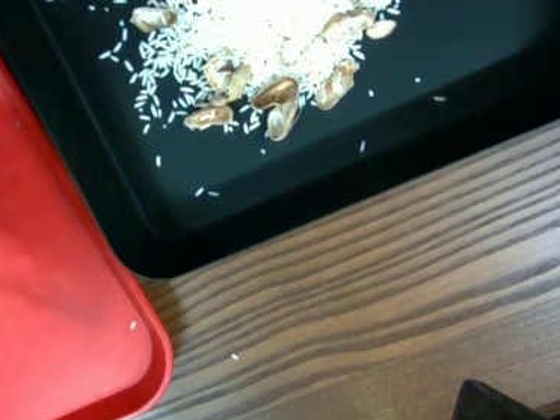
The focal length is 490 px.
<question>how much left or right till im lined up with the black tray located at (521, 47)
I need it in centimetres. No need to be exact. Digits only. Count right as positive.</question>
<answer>+15</answer>
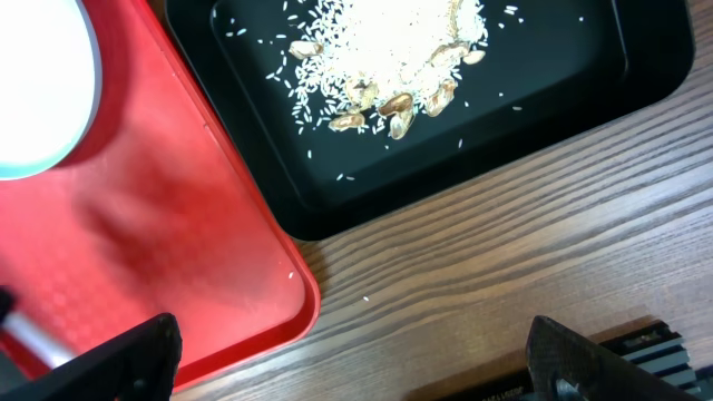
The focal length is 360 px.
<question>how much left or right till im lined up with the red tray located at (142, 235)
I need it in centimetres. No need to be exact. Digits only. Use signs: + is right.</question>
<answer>-18</answer>
